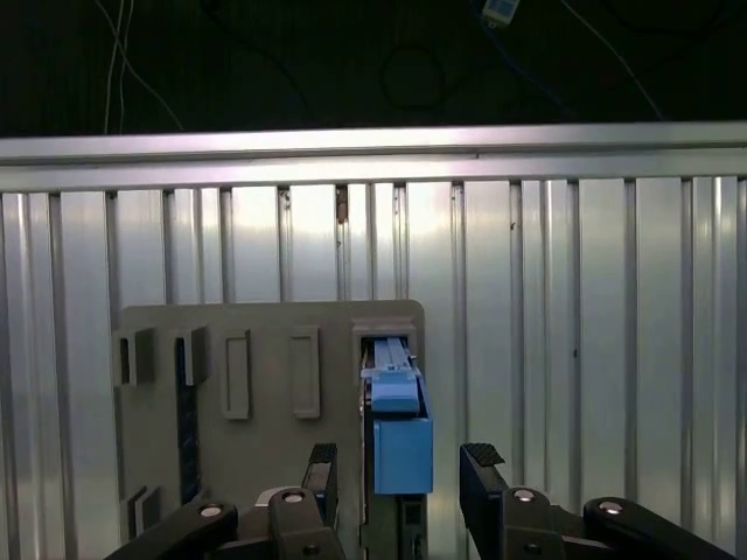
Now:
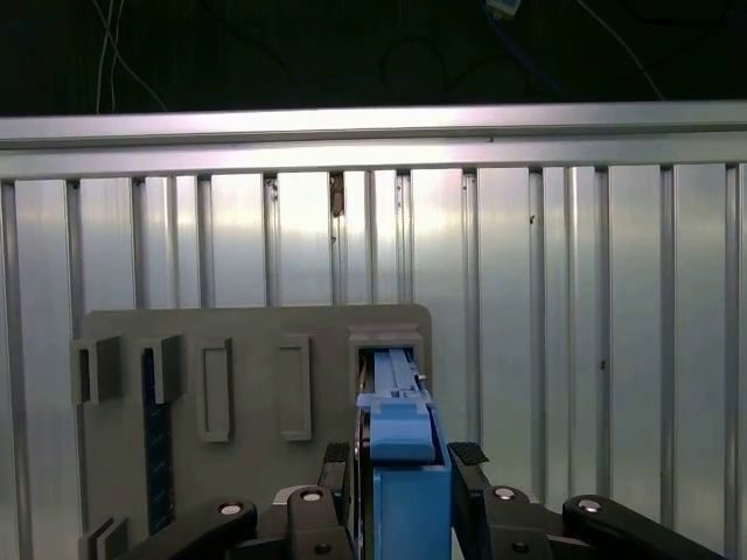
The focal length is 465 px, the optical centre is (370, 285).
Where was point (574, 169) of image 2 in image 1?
[549, 182]
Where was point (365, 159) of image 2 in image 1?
[367, 173]
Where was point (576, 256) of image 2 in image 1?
[550, 259]
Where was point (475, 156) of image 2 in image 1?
[463, 171]
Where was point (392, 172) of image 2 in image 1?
[390, 184]
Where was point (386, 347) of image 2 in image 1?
[385, 336]
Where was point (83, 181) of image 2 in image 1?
[120, 192]
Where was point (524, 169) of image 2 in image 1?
[505, 182]
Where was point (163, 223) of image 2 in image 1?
[190, 229]
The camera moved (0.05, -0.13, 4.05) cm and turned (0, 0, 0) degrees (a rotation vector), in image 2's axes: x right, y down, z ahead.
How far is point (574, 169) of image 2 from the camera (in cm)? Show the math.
Match in image 1: (549, 182)
Lens distortion: small
With the camera's turn undone = (549, 182) rotated by (0, 0, 0) degrees = (549, 182)
Shift in x = 549 - 574 = -25 px
Pixels from centre = 549 - 370 = 179 px
Depth = (focal length × move right - pixels from centre × move ahead) / shift = (465 × 0.05 - 179 × 4.05) / (-25) = (23.25 - 724.95) / (-25) = -701.7 / (-25) = 28.1 cm
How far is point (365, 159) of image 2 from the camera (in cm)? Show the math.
Match in image 1: (367, 173)
Lens distortion: small
With the camera's turn undone = (367, 173) rotated by (0, 0, 0) degrees = (367, 173)
Shift in y = 173 - 159 = 14 px
Pixels from centre = 173 - 285 = -112 px
Depth = (focal length × move down - pixels from centre × move ahead) / shift = (465 × (-0.13) - (-112) × 4.05) / 14 = (-60.45 - (-453.6)) / 14 = 393.15 / 14 = 28.1 cm
